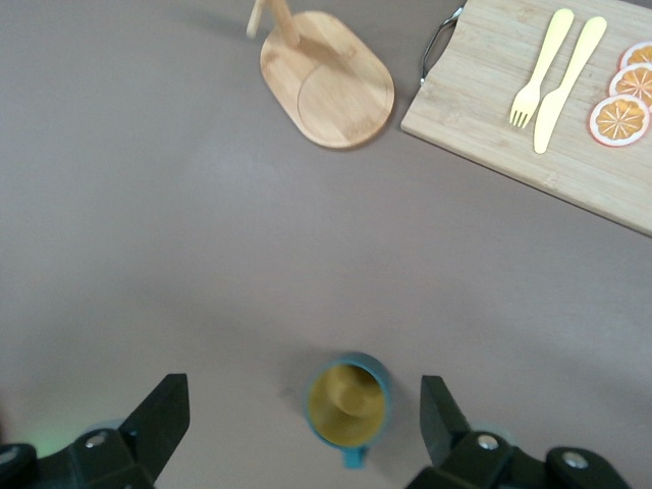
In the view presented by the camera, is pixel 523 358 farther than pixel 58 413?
No

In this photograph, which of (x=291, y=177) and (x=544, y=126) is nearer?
(x=544, y=126)

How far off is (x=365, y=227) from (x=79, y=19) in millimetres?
591

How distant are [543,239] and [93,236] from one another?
0.604m

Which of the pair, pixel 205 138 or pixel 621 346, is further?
pixel 205 138

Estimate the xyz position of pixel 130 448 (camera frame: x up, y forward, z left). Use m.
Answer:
(-0.057, 0.112, 0.057)

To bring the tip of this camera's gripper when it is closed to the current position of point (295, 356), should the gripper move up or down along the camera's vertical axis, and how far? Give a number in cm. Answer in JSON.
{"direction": "down", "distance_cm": 7.0}

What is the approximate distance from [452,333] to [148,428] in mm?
393

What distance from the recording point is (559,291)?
1.438ft

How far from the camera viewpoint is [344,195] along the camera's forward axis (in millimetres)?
506

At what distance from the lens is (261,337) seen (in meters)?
0.500

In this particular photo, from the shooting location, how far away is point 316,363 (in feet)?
1.578

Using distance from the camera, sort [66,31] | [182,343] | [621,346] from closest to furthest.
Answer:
[621,346], [182,343], [66,31]

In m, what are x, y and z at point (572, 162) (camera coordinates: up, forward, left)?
(0.097, 0.441, -0.273)

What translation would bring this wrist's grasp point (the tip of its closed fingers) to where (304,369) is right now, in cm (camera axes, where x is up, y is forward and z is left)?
(-8.5, 31.9, 2.0)

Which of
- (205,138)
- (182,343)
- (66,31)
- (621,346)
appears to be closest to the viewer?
(621,346)

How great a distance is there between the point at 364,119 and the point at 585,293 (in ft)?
1.080

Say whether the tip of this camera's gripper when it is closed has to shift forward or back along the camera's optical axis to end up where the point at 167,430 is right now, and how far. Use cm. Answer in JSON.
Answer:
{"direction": "back", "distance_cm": 3.1}

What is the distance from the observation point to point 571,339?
429 mm

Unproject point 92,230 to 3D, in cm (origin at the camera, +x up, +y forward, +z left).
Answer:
(2.7, 57.5, 34.8)

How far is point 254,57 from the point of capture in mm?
564

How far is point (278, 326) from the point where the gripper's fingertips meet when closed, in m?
0.339

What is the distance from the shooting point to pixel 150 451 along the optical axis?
120mm

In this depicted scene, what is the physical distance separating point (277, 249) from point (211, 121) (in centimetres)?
21.4

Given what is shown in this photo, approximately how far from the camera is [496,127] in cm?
46.3

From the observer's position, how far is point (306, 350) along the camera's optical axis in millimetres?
486

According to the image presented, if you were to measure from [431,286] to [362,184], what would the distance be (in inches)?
6.03
